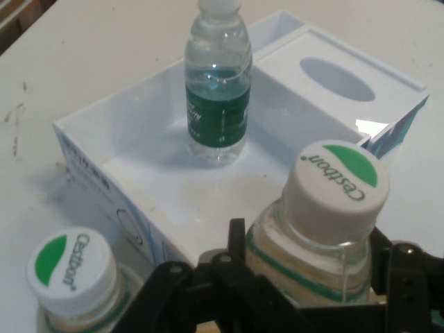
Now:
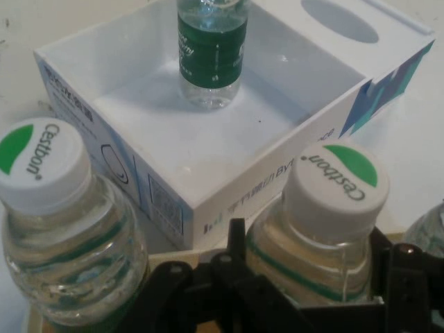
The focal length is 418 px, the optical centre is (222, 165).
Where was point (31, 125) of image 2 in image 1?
[65, 236]
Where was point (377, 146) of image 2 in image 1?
hidden
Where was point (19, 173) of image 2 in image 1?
[56, 285]
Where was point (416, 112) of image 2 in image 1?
[415, 160]
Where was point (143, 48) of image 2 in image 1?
[154, 110]
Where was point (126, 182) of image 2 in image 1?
[140, 243]
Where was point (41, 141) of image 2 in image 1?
[74, 252]
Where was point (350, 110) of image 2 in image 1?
hidden
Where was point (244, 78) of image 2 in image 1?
[249, 133]
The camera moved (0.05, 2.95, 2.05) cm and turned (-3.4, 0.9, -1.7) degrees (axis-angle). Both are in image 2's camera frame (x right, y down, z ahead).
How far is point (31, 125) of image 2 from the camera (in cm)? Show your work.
Same point in image 1: (65, 236)
Lens distortion: small
Without the rotation = (65, 236) rotated by (3.4, -0.9, 1.7) degrees = (57, 206)
Shift in y = 206 − 125 = 81 px
Pixels from centre = 206 − 165 = 41 px
Depth = (focal length × move down − pixels from centre × move ahead) ÷ shift = (418 × 2.95 − 41 × 2.05) ÷ 81 = (1233.1 − 84.05) ÷ 81 = 1149.05 ÷ 81 = 14.2 cm
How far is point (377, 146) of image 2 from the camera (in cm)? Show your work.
Same point in image 1: hidden, so can't triangulate
Depth by eye ≈ 41.1 cm
